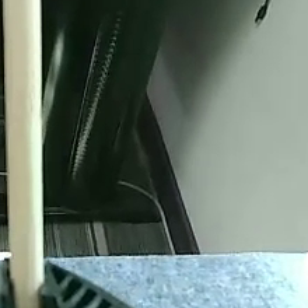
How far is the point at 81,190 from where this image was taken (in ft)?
4.569

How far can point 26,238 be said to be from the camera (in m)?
0.122

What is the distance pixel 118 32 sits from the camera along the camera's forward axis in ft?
3.707

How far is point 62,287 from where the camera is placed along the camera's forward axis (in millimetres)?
116

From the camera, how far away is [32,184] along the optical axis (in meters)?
0.121

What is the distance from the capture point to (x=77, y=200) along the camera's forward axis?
55.28 inches
